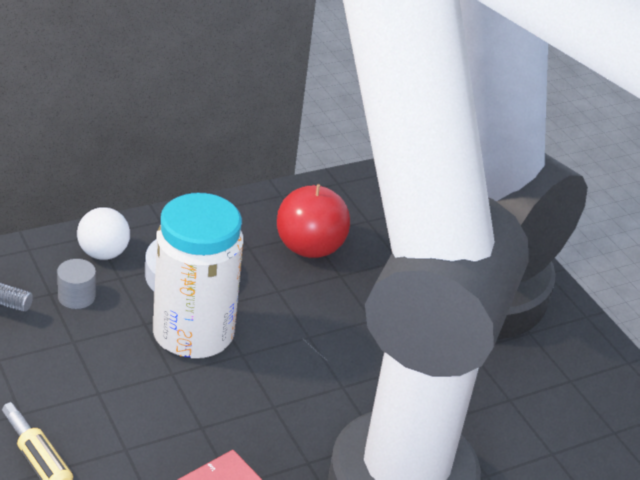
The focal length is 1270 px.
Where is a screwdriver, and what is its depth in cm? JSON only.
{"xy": [37, 448], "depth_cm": 87.4}
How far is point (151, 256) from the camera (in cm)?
104.2
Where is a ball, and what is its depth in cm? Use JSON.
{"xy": [103, 233], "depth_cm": 103.3}
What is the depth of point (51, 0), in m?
1.318
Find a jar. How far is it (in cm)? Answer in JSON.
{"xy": [197, 275], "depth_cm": 92.3}
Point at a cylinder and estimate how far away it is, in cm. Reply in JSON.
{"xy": [76, 283], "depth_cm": 99.5}
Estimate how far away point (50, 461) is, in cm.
86.6
